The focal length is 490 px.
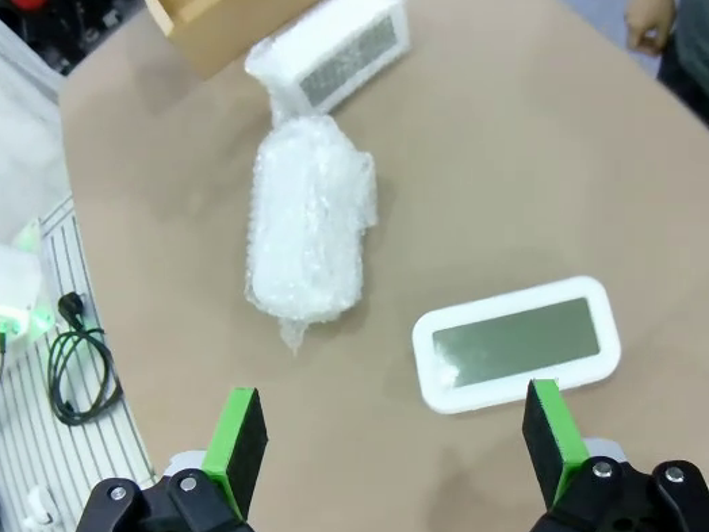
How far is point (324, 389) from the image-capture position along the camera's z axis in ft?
1.271

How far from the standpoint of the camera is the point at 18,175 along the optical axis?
156.7 centimetres

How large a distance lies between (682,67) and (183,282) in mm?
657

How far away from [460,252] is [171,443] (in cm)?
30.9

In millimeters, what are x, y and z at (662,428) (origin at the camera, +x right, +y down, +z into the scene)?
(223, 121, 297)

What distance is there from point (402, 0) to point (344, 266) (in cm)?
25.5

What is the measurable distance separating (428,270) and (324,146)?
128 millimetres

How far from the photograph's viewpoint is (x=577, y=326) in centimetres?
30.0

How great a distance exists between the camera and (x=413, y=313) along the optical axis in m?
0.386

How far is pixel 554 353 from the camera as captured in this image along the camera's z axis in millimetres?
299

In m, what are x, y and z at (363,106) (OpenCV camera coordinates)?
(0.008, -0.158, 0.469)

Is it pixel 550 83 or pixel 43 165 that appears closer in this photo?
pixel 550 83

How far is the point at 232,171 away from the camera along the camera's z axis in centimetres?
49.2

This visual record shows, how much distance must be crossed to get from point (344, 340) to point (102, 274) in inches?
11.87

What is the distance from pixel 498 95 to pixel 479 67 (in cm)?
4.1

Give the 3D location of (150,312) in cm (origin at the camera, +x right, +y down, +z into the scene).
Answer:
(-20.6, 4.7, 46.7)

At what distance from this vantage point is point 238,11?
0.497m

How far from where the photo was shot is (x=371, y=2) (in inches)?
16.12

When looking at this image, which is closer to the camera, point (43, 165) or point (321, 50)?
point (321, 50)

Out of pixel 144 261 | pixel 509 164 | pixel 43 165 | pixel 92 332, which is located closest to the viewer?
pixel 509 164

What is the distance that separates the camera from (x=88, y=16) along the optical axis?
225.3cm

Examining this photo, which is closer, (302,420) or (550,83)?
(302,420)

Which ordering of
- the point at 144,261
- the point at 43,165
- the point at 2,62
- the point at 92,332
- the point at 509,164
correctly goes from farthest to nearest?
the point at 43,165, the point at 2,62, the point at 92,332, the point at 144,261, the point at 509,164
